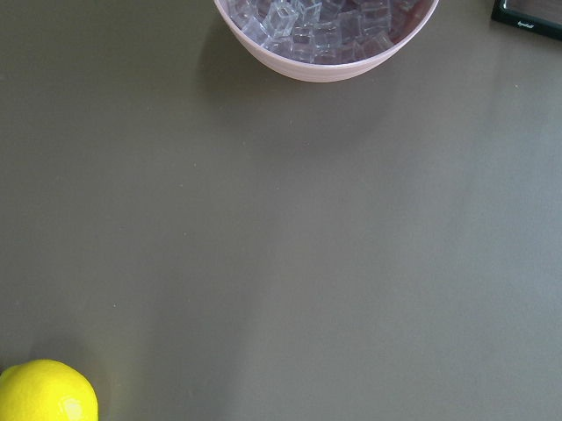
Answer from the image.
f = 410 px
Give me the depth of pixel column 336, row 103.
=> 16.4 in
From this vantage point, how far off is pixel column 290, row 278?
=> 15.5 in
Along the viewing direction, how far away is pixel column 515, row 183?
=> 15.9 in
